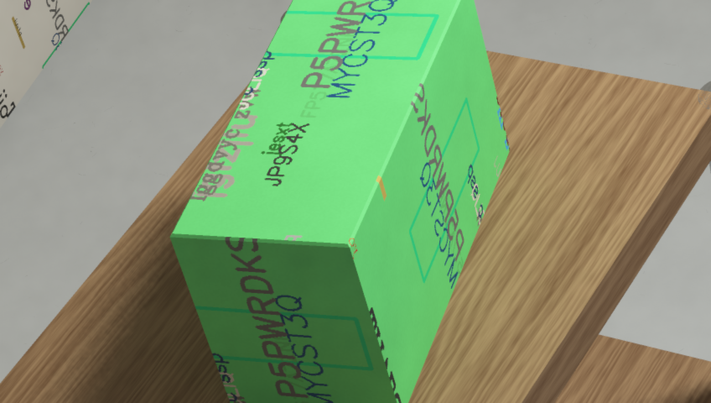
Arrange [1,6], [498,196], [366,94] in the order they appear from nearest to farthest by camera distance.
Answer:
[366,94] → [498,196] → [1,6]

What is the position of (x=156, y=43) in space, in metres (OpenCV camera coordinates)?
(-0.154, -0.122, 2.002)

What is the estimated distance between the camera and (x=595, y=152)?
0.890m

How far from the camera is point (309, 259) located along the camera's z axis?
776 millimetres

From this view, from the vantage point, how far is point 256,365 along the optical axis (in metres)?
0.818

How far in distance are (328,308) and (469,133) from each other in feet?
0.334

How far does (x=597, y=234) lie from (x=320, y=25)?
115mm

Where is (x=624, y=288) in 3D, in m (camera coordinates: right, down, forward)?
(0.089, 0.029, 0.858)

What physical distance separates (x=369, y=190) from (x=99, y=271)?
15.4cm

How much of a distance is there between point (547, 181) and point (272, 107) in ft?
0.369

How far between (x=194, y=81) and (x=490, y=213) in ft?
3.587

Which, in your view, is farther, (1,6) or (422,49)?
(1,6)

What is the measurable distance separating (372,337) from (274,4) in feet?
4.039

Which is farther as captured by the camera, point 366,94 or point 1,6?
point 1,6

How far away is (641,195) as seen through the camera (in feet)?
2.849

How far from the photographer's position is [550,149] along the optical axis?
89.7cm

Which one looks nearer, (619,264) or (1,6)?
(619,264)

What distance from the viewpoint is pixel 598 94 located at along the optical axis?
0.913m

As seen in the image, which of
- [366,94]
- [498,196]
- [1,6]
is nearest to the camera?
[366,94]

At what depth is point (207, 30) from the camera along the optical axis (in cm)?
199.9

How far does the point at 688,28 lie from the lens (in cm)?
186.9

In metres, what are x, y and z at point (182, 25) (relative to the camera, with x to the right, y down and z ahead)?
(-0.135, -0.137, 2.012)

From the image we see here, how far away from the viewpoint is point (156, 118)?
1930 mm
